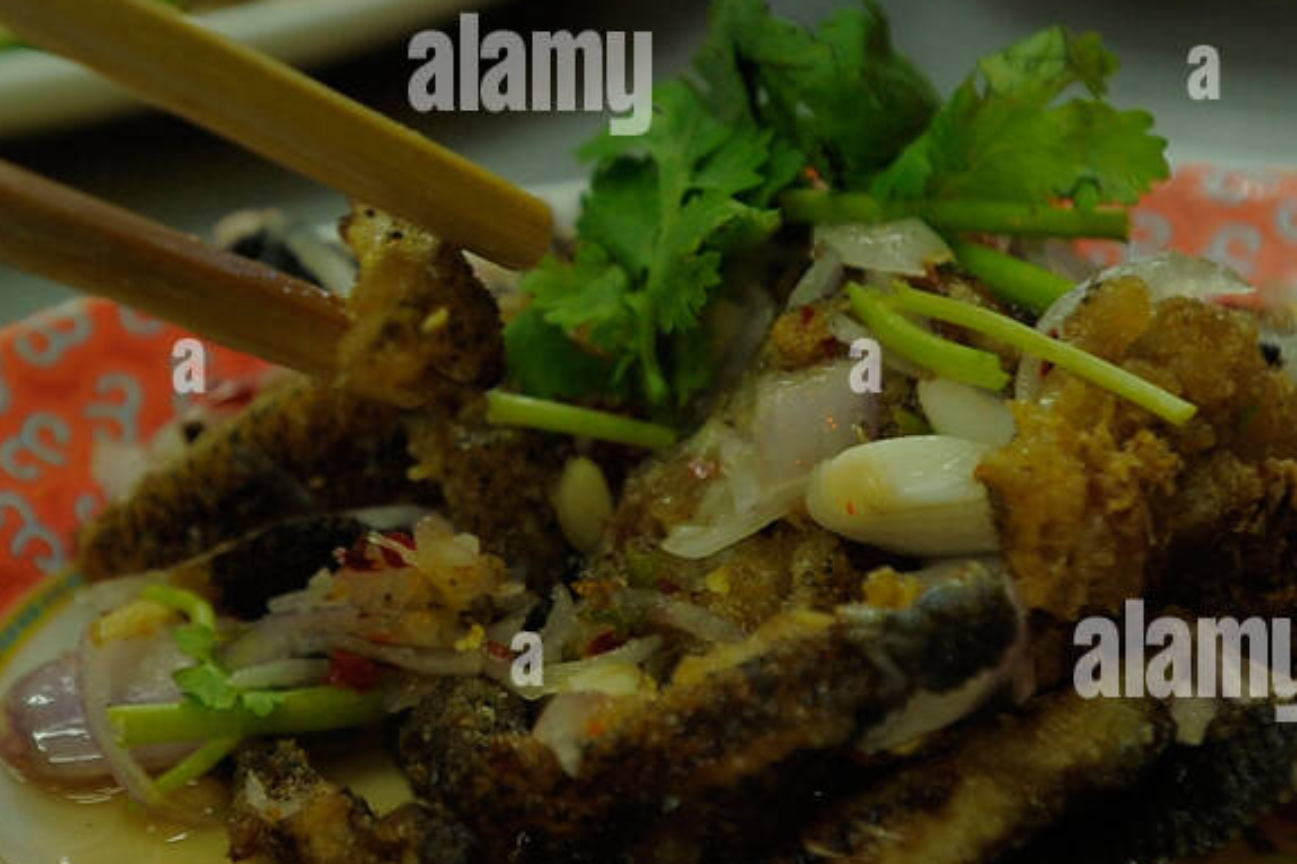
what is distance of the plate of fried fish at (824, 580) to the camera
401 mm.
